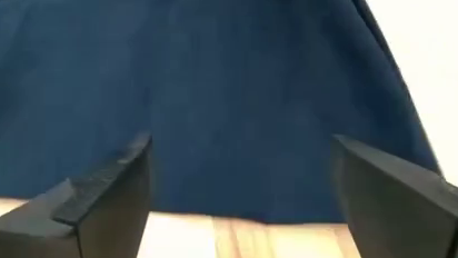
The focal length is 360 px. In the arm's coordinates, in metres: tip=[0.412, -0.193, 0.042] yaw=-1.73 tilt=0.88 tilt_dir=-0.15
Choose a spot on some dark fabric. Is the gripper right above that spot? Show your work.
Dark fabric: at (167, 19)
Where the gripper would land: (235, 197)
Gap right in the image ≈ -0.033 m
Gap up in the image ≈ 0.094 m
Image right, in the arm's axes = (cos(yaw), sin(yaw)) = (cos(-1.73), sin(-1.73)) = (-0.159, -0.987)
Image up, in the arm's axes = (-sin(yaw), cos(yaw)) = (0.987, -0.159)
Move = gap right × image right + gap up × image up = -0.033 × (-0.159, -0.987) + 0.094 × (0.987, -0.159) = (0.098, 0.018) m
Target = tip + move = (0.412, -0.193) + (0.098, 0.018) = (0.510, -0.175) m
Distance to move = √(0.098² + 0.018²) = 0.100 m
Lined up (within 0.02 m)? 0.100 ≥ 0.02, so no
